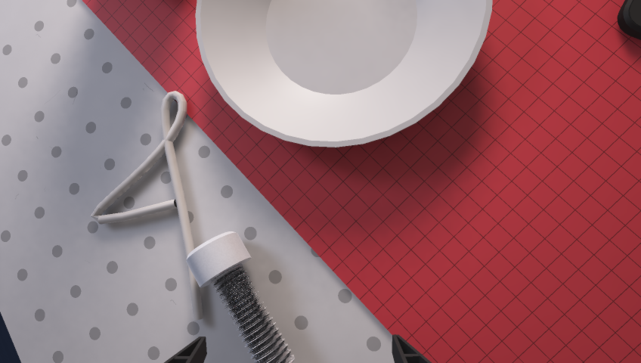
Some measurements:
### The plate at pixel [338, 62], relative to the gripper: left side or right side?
Right

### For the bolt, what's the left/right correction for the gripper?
1.5 inches left

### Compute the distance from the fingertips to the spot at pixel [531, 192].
5.6 inches

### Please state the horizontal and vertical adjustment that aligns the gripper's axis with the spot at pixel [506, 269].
4.2 inches right; 1.0 inches up

